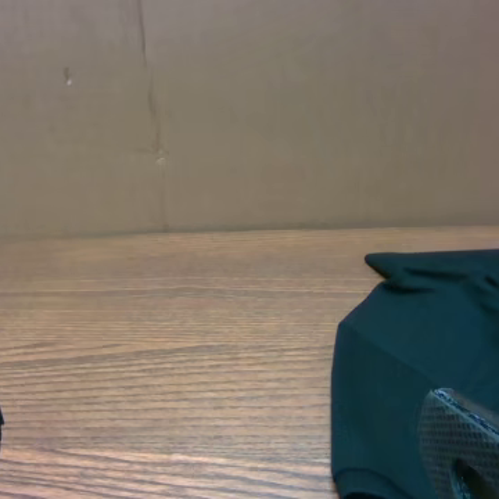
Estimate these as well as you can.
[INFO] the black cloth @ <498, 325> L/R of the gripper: right
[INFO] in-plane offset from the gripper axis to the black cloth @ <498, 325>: right 252 millimetres, then down 154 millimetres
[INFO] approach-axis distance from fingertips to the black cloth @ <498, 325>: 259 millimetres
